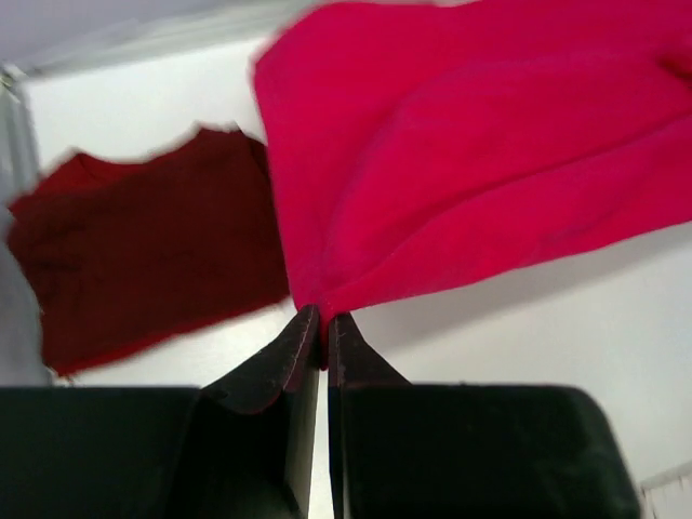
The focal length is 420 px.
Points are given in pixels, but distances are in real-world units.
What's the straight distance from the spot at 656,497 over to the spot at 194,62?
78.5 cm
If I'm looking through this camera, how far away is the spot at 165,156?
49.4 cm
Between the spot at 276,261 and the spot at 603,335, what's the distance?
41.6 cm
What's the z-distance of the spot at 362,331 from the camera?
50.4 cm
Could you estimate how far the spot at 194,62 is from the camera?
55.4 cm
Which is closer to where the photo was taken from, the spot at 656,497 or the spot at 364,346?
The spot at 364,346
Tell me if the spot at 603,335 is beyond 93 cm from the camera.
No
